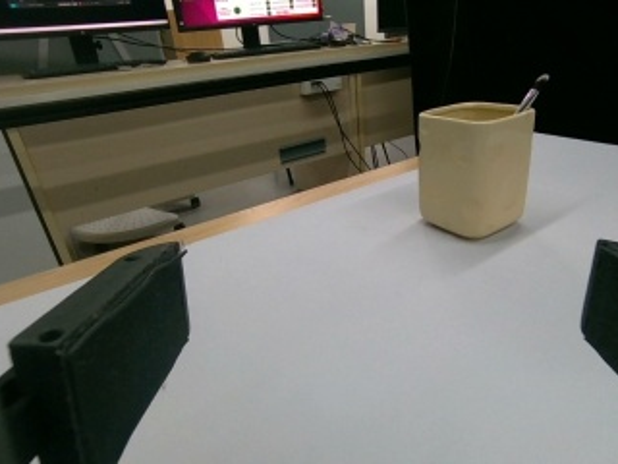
How far back from the lens is the pen at x=533, y=93?
1) 53.7 cm 2) 35.0 cm 3) 22.8 cm 4) 14.8 cm
2
How far back from the lens is the spot at x=379, y=165?
1) 95.6 cm 2) 202.3 cm
2
How far back from the lens is the spot at x=580, y=209?
1) 70.5 cm 2) 41.2 cm 3) 24.0 cm
2
How far back from the lens is the spot at x=456, y=57?
1) 66.6 cm 2) 142.5 cm 3) 31.2 cm 4) 304.7 cm
2
How far back from the lens is the spot at x=143, y=381?
1) 2.6 cm 2) 7.7 cm 3) 4.5 cm 4) 1.5 cm
2
How far back from the lens is the spot at x=518, y=314?
1) 45.1 cm 2) 27.9 cm
2
How far is it from the spot at x=379, y=165 over to the pen at x=533, y=93?
1) 48.3 cm 2) 316.8 cm 3) 169.2 cm 4) 90.4 cm
3
Can you tell how far the spot at x=178, y=165 is from the camera?
1) 22.7 cm 2) 146.5 cm 3) 42.2 cm 4) 78.6 cm
2
